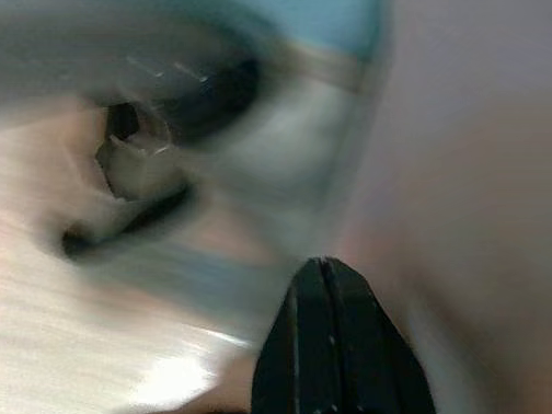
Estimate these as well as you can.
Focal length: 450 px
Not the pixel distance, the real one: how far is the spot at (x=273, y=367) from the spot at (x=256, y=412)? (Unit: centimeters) 0.8 centimeters
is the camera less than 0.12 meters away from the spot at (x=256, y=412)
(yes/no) Yes
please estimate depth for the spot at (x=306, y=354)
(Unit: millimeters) 73 millimeters
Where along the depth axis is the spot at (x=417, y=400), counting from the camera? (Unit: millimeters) 70 millimeters
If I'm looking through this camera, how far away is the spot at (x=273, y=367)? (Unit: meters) 0.074 meters
